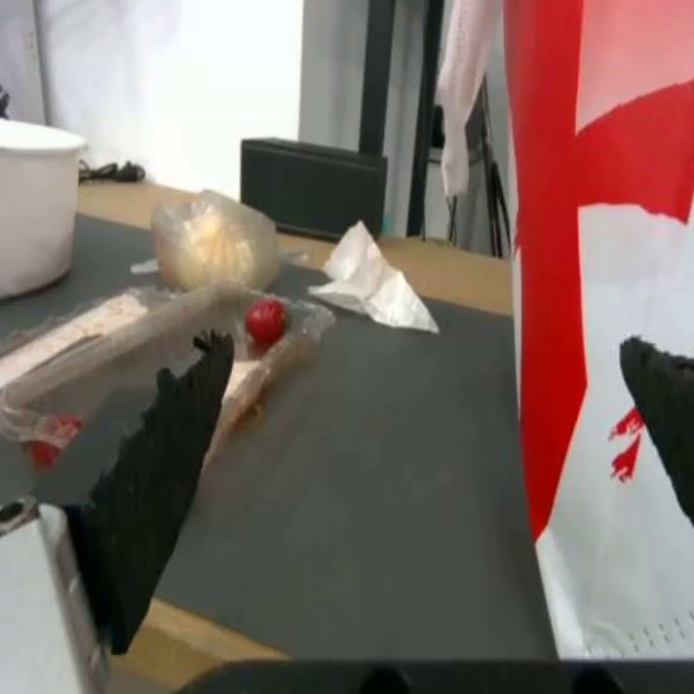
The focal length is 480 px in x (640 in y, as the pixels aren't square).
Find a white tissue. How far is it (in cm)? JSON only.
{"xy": [366, 286], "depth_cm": 45.8}
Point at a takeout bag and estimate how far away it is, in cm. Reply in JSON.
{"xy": [687, 130], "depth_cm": 13.8}
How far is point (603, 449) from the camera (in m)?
0.161
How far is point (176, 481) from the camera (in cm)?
9.3
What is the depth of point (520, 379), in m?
0.226
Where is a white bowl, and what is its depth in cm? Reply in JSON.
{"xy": [15, 167], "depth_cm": 35.1}
